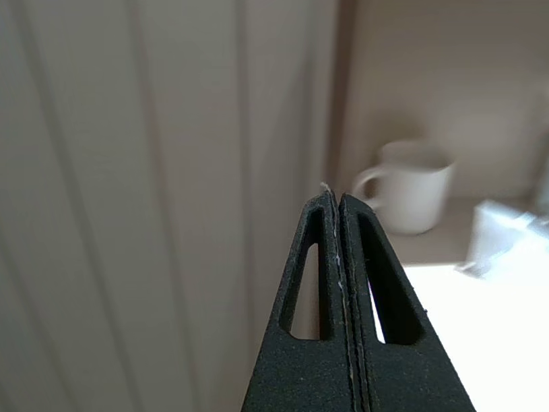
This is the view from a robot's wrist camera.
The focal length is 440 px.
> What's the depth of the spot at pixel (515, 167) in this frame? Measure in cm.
62.6
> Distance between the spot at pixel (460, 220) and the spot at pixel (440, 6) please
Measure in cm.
27.2
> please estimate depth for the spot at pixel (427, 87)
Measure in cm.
55.3
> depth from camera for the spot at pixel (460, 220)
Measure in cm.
58.6
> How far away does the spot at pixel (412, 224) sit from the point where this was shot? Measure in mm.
569
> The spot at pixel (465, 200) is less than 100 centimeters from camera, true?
Yes
